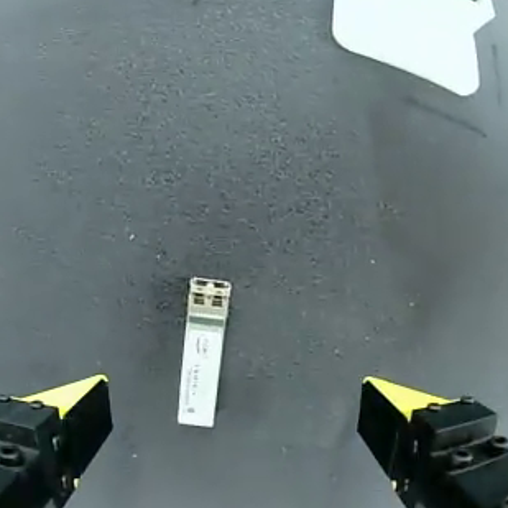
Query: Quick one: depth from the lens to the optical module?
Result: ~12.4 centimeters
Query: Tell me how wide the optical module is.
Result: ~1.5 centimeters
